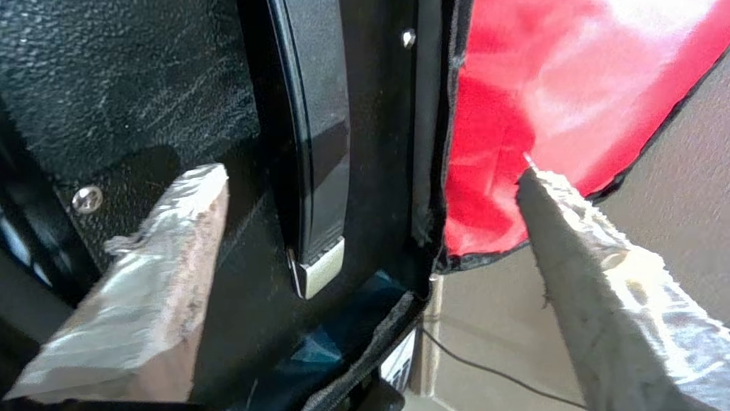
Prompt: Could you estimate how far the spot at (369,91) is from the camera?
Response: ~7.9 inches

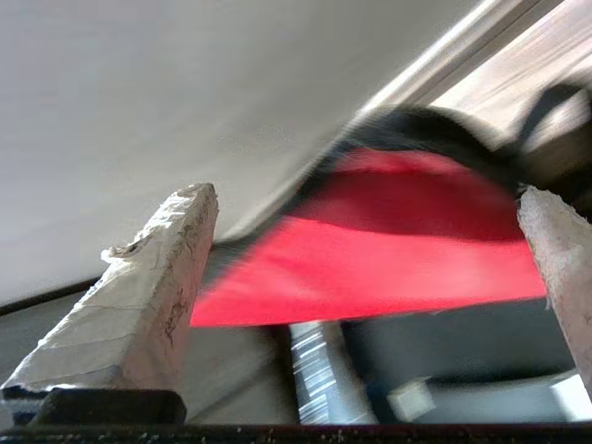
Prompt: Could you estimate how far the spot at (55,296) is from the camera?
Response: ~24.4 inches

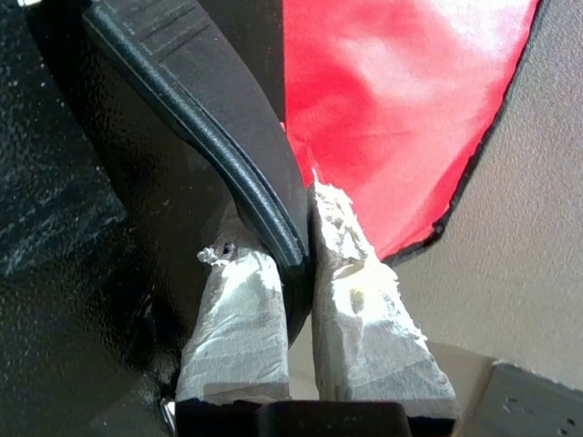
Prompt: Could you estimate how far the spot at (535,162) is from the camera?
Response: ~11.6 inches

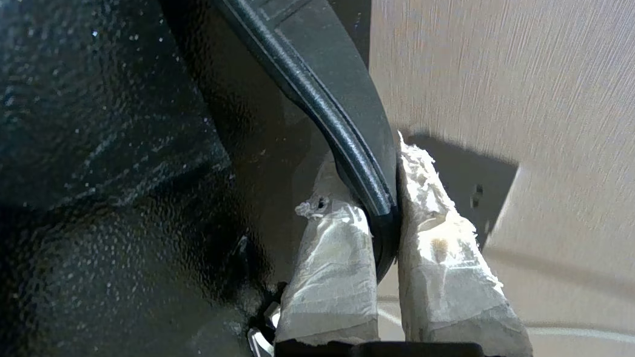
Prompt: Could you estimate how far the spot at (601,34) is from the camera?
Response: ~8.2 inches

